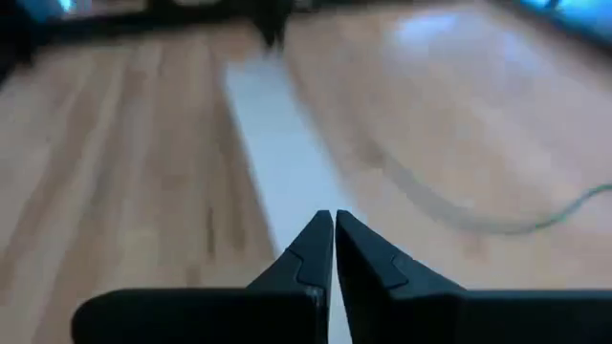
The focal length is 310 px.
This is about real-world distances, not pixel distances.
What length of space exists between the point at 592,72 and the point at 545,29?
0.141 m

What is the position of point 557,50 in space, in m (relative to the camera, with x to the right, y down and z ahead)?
(0.362, -0.178, 0.443)

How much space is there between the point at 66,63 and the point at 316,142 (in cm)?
39.7

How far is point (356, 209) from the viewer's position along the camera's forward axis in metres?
0.252

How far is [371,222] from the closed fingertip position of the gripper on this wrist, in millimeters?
141

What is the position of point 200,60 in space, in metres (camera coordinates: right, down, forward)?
(-0.149, -0.159, 0.437)

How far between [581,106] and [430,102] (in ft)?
0.556

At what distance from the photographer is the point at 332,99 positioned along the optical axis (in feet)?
1.186

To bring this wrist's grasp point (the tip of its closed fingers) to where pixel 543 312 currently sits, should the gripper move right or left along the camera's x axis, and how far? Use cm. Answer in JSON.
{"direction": "right", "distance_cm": 1.6}

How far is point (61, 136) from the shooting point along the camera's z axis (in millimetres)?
326

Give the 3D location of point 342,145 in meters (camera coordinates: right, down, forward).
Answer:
(0.036, -0.027, 0.306)

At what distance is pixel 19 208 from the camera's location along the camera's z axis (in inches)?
10.22

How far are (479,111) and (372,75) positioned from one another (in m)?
0.134

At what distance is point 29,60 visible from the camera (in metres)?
0.444

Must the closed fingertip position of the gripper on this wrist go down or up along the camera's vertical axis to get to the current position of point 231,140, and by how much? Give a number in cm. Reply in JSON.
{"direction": "up", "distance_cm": 5.1}

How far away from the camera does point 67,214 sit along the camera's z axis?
255mm

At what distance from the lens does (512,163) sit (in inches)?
11.25

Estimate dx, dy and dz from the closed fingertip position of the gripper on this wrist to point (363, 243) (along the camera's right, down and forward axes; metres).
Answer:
(0.004, -0.001, -0.031)

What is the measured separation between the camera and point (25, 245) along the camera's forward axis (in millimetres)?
235

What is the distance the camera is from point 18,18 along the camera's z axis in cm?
41.7

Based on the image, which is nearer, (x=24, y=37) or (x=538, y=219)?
(x=538, y=219)

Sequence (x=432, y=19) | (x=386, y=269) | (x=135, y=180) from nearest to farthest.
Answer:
(x=386, y=269)
(x=135, y=180)
(x=432, y=19)

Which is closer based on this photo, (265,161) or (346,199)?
(346,199)

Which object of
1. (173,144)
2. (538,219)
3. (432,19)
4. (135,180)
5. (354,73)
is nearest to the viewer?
(538,219)

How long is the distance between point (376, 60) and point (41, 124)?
1.350 feet

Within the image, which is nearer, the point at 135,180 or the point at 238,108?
the point at 135,180

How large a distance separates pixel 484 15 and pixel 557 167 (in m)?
0.377
